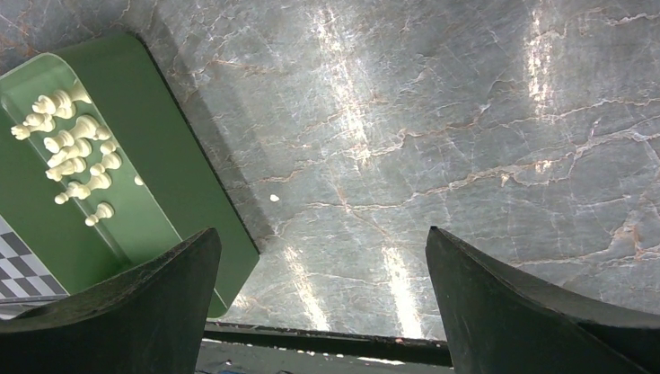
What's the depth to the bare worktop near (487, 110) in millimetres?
Depth: 209 mm.
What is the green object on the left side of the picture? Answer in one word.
Box
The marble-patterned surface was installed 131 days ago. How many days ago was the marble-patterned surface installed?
It was installed 131 days ago.
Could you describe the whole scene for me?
A green open container holding cream-coloured chess pieces sits on the left of a grey, marble-patterned surface with pale and rusty veins. Part of a checkered board shows at the left edge, and two dark gripper fingers reach in from the bottom. Most of the surface is empty, with streaks of reflected light across it.
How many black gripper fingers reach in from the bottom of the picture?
Two.
